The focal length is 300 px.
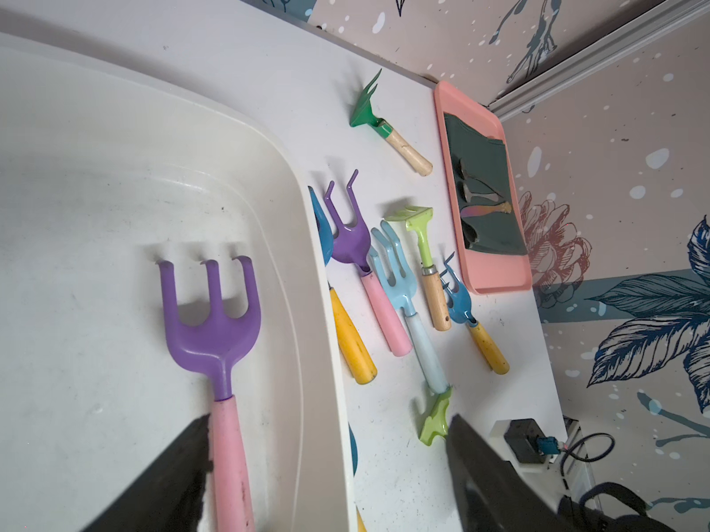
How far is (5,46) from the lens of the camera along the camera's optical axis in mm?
122

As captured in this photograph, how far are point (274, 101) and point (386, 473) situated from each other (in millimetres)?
405

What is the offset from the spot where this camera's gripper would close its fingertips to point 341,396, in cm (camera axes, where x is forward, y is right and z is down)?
(12.7, -0.3, 4.2)

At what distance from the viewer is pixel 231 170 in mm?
233

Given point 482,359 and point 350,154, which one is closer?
point 350,154

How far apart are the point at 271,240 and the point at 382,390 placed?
8.31 inches

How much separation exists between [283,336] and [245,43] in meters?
0.29

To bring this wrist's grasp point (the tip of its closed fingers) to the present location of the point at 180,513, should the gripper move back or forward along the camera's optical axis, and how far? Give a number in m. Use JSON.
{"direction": "back", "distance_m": 0.020}

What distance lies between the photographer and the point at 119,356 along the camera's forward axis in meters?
0.19

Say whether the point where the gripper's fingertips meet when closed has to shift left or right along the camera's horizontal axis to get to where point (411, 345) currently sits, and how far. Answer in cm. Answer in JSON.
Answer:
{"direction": "right", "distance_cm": 8.1}

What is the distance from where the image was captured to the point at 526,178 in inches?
30.29

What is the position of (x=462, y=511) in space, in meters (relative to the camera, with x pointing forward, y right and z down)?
(0.089, 0.030, 0.065)

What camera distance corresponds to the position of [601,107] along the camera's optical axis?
25.89 inches

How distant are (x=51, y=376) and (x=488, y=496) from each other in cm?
23.6

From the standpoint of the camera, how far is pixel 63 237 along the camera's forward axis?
0.591ft

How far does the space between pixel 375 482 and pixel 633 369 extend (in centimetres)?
65.7

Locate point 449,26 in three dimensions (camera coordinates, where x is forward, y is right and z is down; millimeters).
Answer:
(513, 158, -379)

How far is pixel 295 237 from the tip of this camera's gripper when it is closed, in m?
0.17

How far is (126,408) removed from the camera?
0.19 metres

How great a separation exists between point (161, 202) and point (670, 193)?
2.734 feet

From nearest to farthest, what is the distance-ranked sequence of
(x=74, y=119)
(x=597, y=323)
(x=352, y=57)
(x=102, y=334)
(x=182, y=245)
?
1. (x=74, y=119)
2. (x=102, y=334)
3. (x=182, y=245)
4. (x=352, y=57)
5. (x=597, y=323)

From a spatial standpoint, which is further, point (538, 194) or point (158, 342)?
point (538, 194)

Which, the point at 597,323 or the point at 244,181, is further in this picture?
the point at 597,323

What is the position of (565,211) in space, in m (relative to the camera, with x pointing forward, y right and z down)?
(0.725, 0.474, -0.118)

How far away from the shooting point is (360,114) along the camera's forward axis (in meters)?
0.40

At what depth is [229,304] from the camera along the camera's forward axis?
0.25 meters

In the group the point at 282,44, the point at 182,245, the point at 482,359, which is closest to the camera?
the point at 182,245
